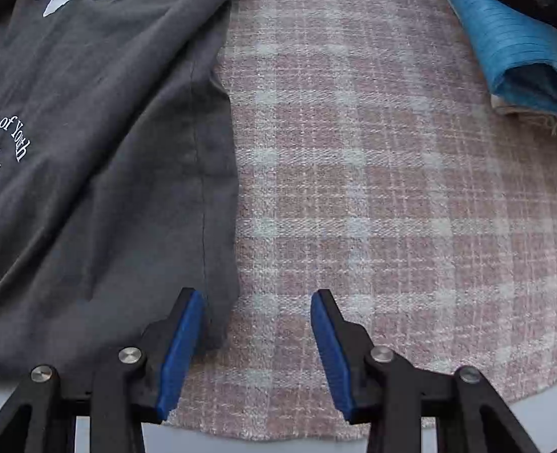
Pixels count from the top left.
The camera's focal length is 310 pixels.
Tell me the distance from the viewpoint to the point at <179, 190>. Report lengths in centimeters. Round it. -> Depth: 16 cm.
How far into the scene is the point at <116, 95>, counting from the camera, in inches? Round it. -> Estimated at 7 in.
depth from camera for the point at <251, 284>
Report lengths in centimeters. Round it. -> I'd say 15 cm.
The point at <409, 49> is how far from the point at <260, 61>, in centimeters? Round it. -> Around 10 cm.
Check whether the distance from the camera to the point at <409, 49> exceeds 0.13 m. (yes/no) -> yes
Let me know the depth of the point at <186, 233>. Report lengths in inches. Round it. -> Roughly 6 in from the viewpoint.
